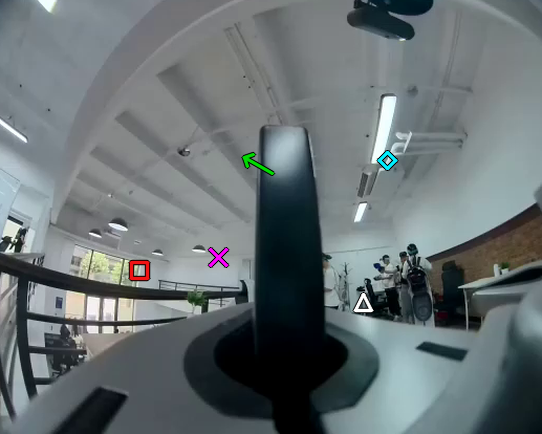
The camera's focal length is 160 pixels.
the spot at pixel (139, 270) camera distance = 17.9 ft.
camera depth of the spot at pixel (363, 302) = 12.4 ft.
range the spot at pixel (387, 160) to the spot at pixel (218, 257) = 19.8 ft.
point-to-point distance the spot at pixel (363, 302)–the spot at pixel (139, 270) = 27.7 ft.
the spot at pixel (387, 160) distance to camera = 6.8 ft.
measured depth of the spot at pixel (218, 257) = 19.6 ft.
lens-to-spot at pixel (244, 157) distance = 10.9 ft.
